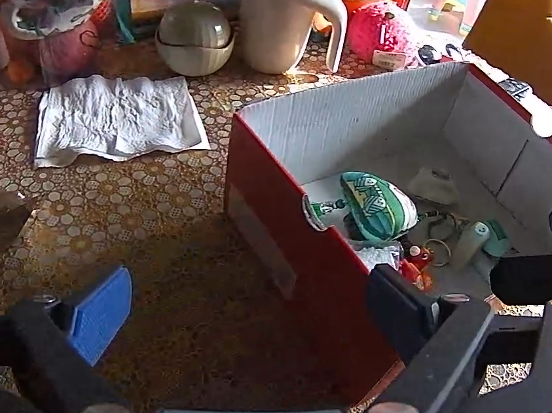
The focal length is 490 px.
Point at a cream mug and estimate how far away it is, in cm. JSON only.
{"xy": [288, 21], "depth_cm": 55.0}
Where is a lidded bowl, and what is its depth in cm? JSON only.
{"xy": [196, 36], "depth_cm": 52.8}
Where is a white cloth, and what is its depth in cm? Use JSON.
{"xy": [120, 118], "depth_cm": 50.2}
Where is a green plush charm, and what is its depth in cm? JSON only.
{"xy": [376, 202], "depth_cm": 37.4}
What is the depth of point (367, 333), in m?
0.272
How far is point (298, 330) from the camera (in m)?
0.348
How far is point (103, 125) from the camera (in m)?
0.489
